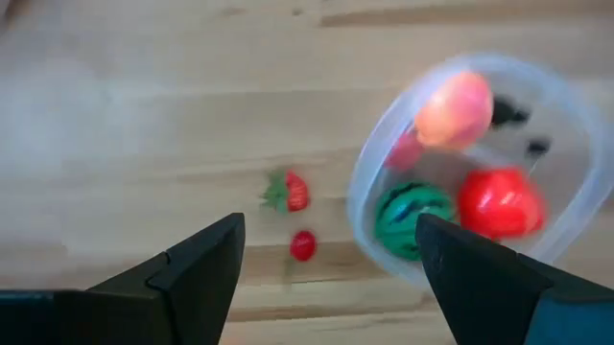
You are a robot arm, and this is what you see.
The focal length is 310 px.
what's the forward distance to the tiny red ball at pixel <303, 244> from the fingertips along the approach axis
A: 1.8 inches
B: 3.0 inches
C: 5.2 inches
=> C: 5.2 inches
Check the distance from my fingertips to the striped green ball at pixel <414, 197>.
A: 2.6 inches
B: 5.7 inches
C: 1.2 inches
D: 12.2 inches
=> B: 5.7 inches
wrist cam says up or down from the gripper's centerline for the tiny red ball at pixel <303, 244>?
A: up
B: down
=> B: down
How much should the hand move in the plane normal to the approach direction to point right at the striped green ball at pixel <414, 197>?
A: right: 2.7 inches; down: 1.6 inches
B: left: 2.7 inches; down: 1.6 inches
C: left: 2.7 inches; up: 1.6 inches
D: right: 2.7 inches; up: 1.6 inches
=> A: right: 2.7 inches; down: 1.6 inches
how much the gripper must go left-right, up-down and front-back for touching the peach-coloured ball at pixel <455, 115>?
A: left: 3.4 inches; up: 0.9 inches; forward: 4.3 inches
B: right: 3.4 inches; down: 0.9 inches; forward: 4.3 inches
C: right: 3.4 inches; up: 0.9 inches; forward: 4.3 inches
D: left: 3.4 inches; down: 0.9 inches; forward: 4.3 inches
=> C: right: 3.4 inches; up: 0.9 inches; forward: 4.3 inches
